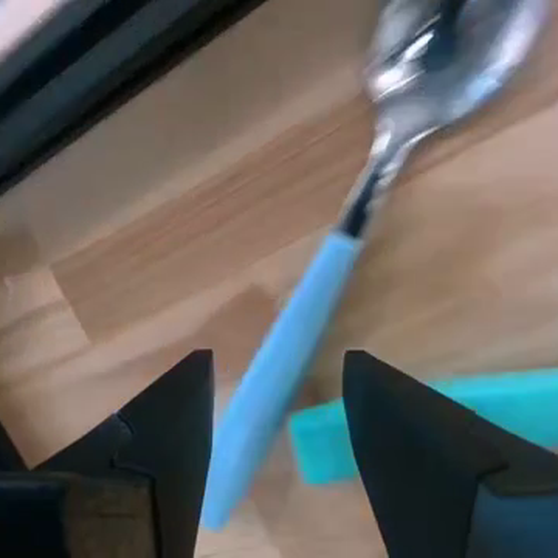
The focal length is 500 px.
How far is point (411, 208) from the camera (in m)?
0.120
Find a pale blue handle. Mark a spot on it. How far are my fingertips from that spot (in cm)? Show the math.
Where the fingertips would meet: pixel (280, 372), depth: about 11.0 cm
Pale blue handle: pixel (251, 419), depth: about 13.5 cm
Ahead = object depth - fingertip depth = 13.5 - 11.0 = 2.5 cm
Right of the fingertips: about -0.5 cm
Down from the fingertips: about 1.7 cm
Distance = sqrt(ahead^2 + right^2 + down^2) = sqrt(2.5^2 + (-0.5)^2 + 1.7^2) = 3.1 cm
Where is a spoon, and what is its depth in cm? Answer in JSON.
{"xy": [451, 45], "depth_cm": 10.9}
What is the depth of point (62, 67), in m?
0.124
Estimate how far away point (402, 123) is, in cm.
11.7
